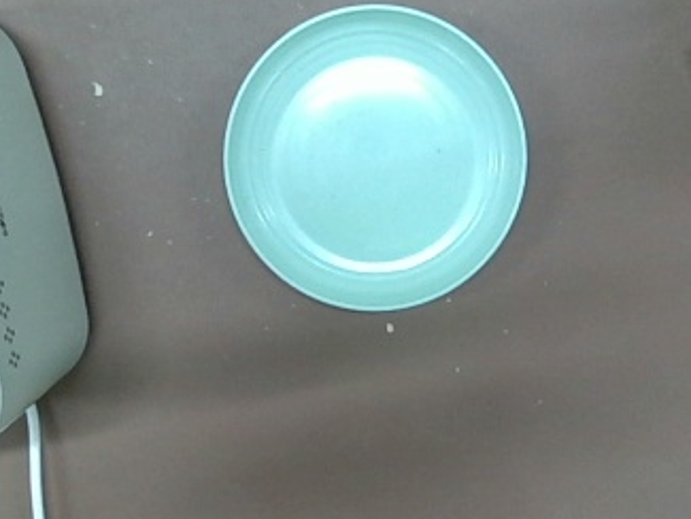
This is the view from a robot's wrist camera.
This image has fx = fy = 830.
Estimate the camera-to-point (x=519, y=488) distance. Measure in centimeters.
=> Estimated at 60.6 cm.
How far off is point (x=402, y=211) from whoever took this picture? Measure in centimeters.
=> 56.7 cm, roughly.
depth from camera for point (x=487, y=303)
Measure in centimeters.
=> 58.5 cm.
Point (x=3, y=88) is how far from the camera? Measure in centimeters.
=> Maybe 49.3 cm.
